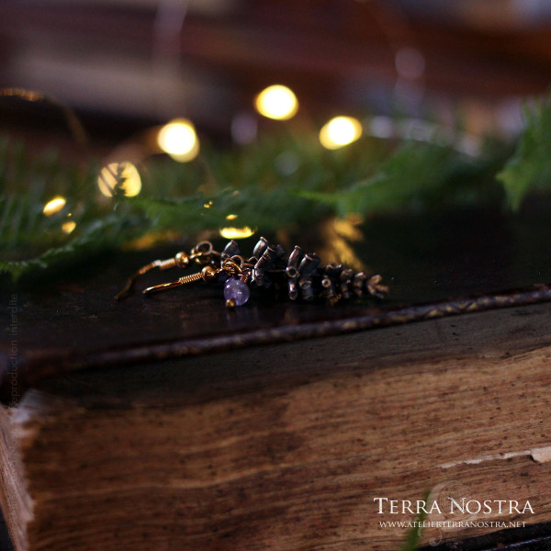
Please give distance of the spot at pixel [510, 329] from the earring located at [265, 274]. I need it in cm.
4.9 cm
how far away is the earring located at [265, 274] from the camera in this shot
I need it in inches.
7.4 in
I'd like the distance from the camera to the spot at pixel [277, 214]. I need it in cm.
24.5 cm
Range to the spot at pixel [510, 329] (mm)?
188 mm
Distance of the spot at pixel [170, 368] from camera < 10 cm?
No
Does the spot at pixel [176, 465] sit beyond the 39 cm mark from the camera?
No
